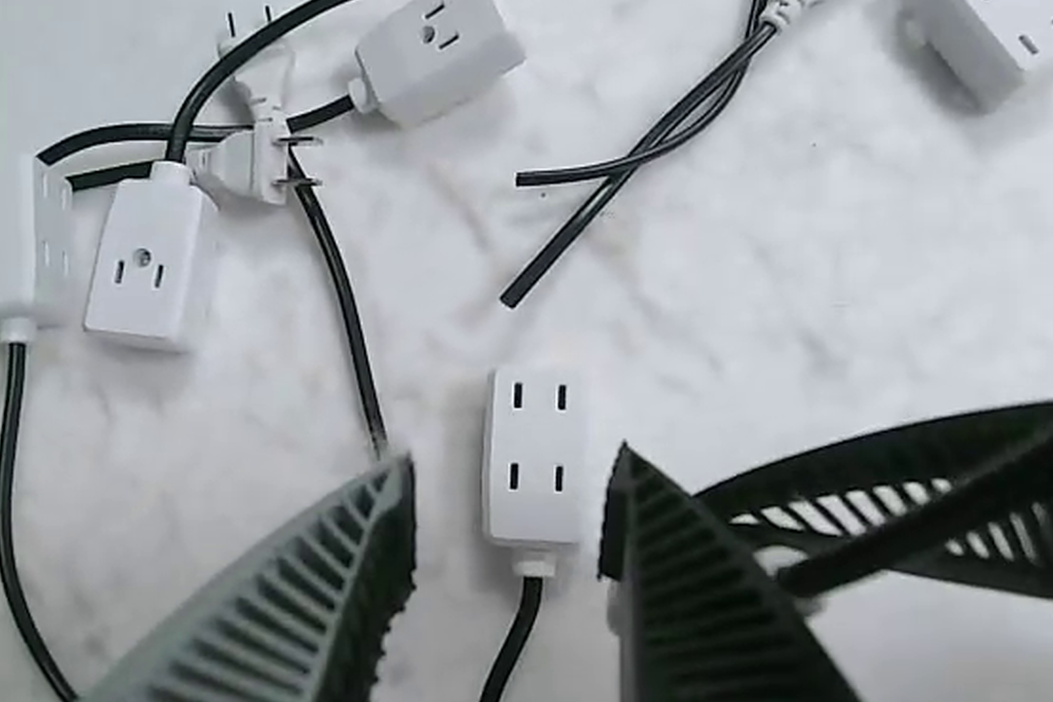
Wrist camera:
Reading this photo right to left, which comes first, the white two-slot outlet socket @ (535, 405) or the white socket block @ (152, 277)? the white two-slot outlet socket
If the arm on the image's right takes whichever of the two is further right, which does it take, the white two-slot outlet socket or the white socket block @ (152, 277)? the white two-slot outlet socket
